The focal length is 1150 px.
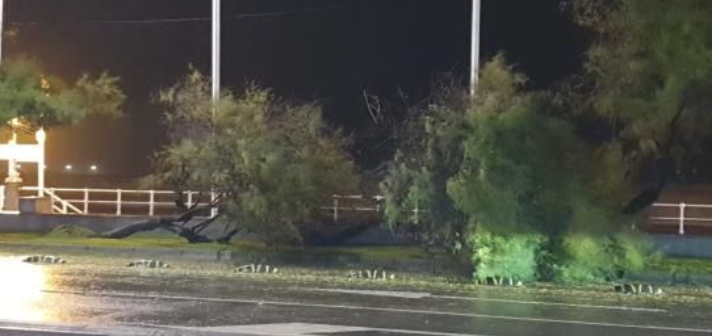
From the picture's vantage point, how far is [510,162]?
1975cm

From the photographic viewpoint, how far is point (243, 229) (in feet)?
77.9

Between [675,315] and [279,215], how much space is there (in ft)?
34.0

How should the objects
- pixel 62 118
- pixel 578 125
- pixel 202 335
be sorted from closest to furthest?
pixel 202 335 < pixel 578 125 < pixel 62 118

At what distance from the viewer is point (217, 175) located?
23673mm

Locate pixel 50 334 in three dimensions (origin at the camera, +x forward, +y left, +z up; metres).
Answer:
(10.50, 2.78, -1.51)

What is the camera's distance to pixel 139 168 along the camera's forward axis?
7321 centimetres

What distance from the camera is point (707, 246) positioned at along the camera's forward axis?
22.9m

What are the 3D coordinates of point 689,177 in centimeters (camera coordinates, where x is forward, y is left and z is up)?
(2366, -686, -20)

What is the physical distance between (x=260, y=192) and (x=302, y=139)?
1.52 metres

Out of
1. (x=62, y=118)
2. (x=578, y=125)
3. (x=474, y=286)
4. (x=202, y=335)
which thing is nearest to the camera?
(x=202, y=335)

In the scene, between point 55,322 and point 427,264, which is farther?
point 427,264

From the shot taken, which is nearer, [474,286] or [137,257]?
[474,286]

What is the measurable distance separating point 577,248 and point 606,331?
715 cm

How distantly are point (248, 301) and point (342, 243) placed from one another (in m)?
10.4

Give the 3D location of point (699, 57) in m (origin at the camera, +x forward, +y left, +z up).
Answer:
(20.26, -6.06, 1.96)

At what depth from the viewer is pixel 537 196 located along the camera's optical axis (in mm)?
19578

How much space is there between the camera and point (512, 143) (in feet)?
65.1

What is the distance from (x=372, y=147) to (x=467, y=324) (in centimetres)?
1205

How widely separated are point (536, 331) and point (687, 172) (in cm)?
1245

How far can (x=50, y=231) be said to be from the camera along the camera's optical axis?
27.8 m

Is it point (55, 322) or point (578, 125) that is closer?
point (55, 322)

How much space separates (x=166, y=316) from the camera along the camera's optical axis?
1265 cm
